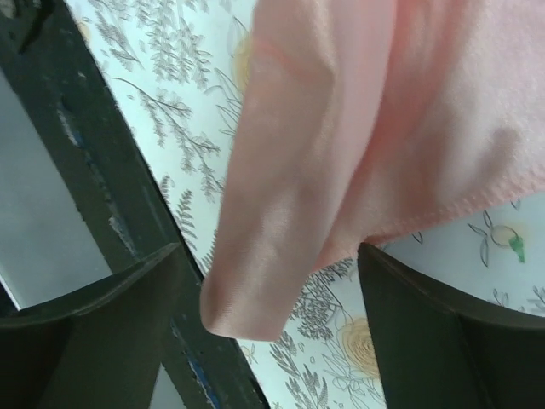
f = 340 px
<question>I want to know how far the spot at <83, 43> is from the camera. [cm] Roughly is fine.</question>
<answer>Roughly 21 cm</answer>
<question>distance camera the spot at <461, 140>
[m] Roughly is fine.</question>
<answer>Roughly 0.11 m</answer>
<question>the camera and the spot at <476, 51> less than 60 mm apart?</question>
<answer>No</answer>
